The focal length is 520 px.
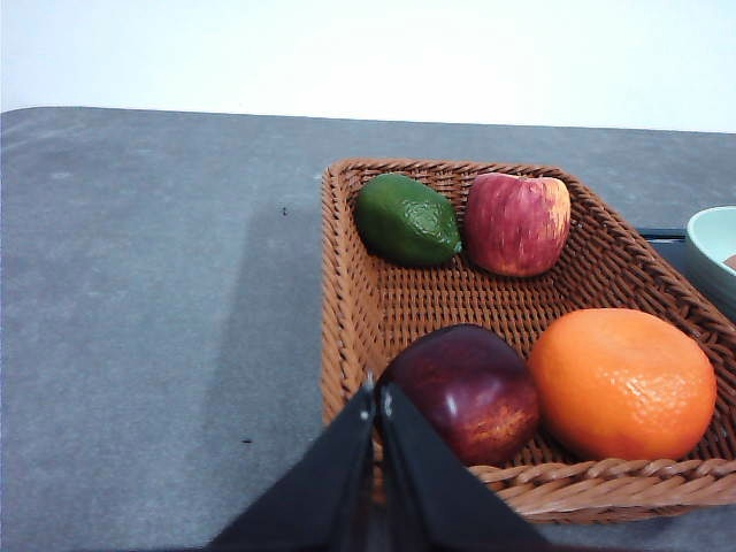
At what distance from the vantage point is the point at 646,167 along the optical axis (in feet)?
2.060

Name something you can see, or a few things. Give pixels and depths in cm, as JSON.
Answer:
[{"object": "dark red-purple fruit", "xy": [466, 392], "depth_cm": 19.9}]

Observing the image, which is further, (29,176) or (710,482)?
(29,176)

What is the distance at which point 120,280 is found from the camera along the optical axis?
360 millimetres

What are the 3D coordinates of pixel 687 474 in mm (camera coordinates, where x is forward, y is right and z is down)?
(178, 103, 68)

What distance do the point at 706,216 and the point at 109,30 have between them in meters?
0.656

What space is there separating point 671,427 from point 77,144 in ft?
1.974

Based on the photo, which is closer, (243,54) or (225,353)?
(225,353)

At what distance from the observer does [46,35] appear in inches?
24.30

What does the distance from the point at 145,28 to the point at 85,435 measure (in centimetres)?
54.5

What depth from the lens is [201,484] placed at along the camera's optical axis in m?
0.234

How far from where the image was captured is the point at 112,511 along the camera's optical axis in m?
0.221

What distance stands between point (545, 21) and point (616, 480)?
2.119 ft

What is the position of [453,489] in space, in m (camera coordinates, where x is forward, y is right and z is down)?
(0.081, 0.011, 0.033)

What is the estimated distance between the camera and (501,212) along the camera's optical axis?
0.337 meters

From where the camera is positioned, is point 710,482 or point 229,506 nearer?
point 710,482

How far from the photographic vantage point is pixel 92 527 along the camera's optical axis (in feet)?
0.702

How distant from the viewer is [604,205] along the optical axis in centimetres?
36.7
